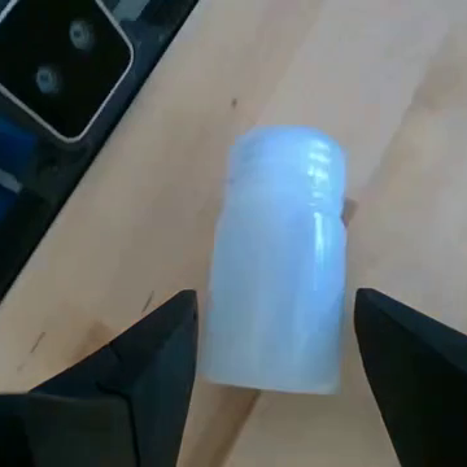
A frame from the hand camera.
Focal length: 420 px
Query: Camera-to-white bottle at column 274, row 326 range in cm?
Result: 9 cm
